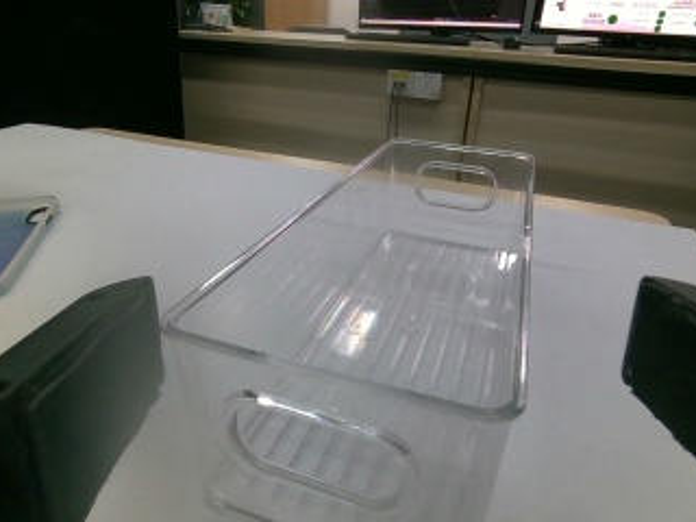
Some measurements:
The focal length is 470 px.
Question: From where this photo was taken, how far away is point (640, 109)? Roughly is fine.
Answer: 1.32 m

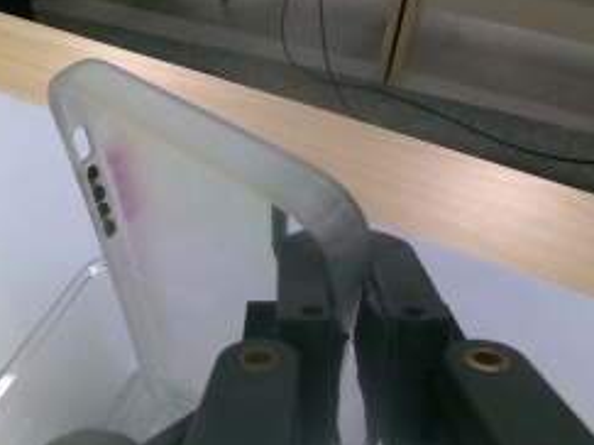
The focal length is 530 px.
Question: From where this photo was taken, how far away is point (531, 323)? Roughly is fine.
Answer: 0.24 m

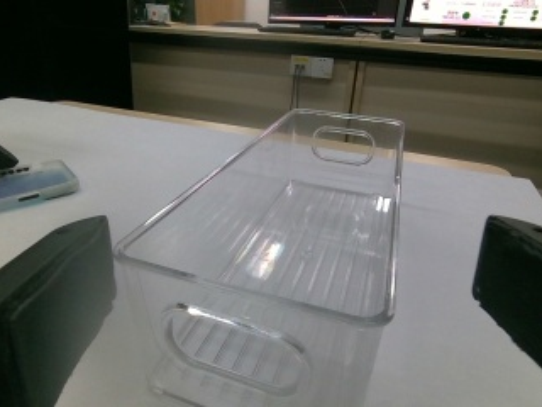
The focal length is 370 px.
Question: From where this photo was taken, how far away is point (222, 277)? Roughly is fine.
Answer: 0.24 m

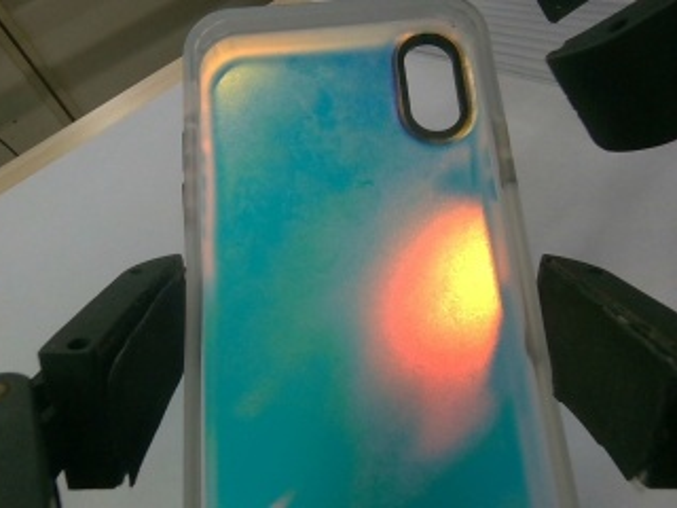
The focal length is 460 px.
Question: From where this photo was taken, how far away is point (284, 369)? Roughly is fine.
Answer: 0.09 m

